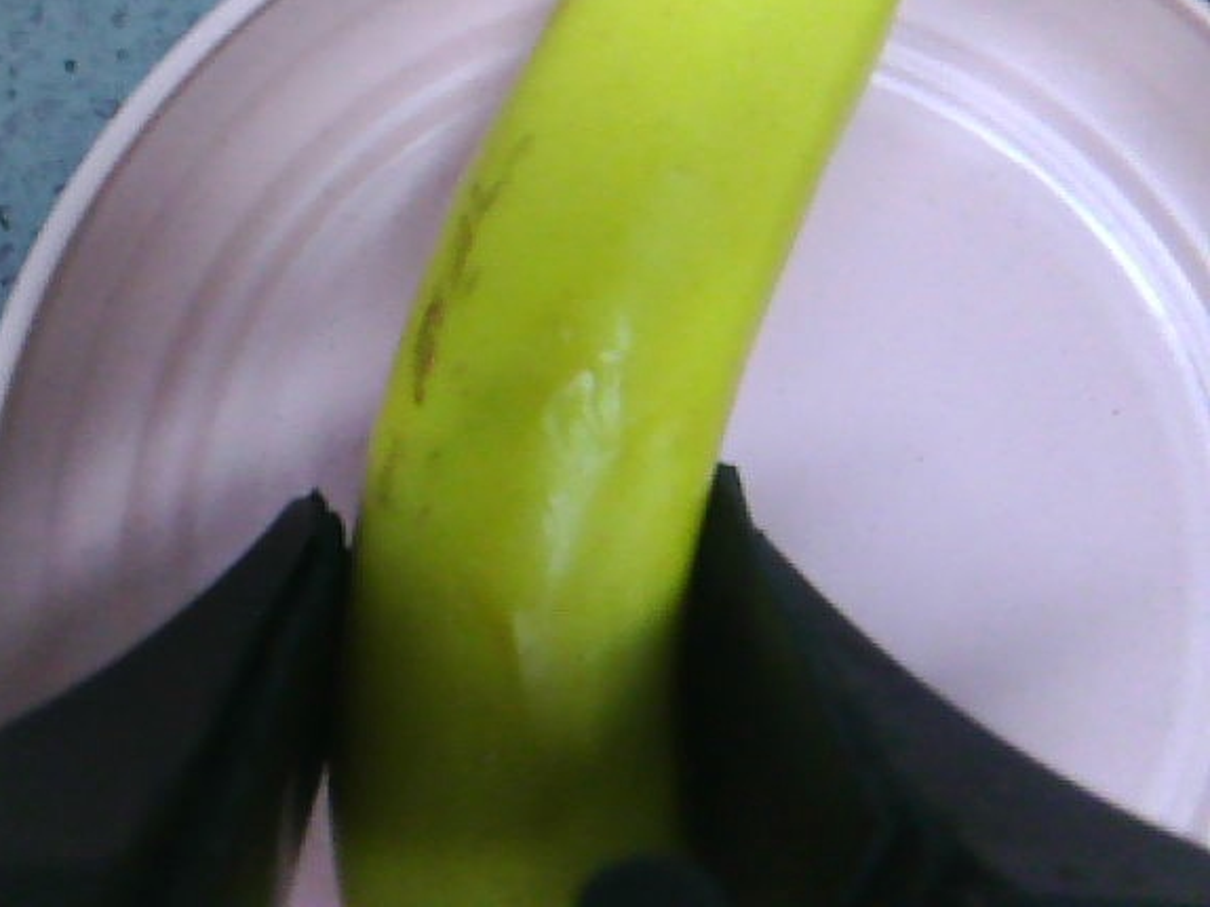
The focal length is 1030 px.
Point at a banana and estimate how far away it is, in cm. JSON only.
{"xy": [635, 190], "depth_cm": 11.1}
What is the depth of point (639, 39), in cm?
11.6
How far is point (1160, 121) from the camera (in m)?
0.153
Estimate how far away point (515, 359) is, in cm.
10.7
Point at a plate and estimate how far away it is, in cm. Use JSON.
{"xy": [968, 437], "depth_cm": 15.5}
